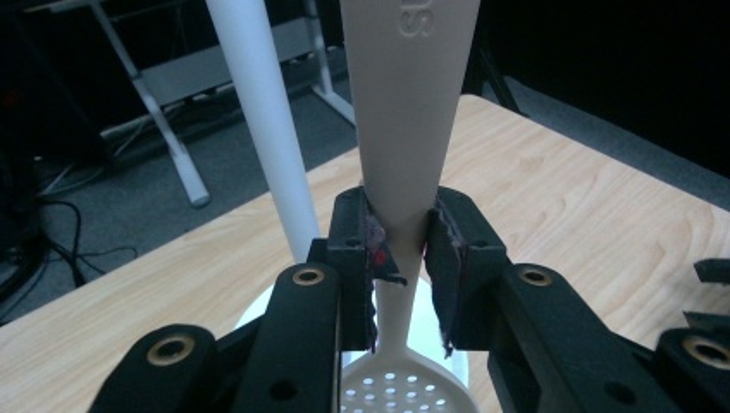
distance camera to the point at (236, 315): 36.7 cm.
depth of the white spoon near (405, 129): 7.5 cm.
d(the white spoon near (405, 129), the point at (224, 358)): 5.4 cm.
